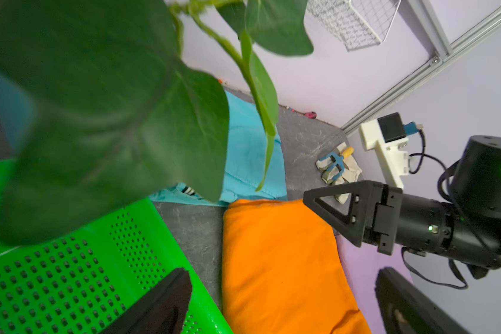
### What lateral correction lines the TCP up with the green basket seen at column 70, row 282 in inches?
8.4 inches left

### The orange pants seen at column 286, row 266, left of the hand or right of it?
right

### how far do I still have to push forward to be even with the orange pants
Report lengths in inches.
approx. 6.8 inches

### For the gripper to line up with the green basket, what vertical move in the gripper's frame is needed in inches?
4.1 inches down

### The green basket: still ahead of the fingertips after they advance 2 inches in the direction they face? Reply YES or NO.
YES

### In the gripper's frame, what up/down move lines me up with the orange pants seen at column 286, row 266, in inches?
8.5 inches down

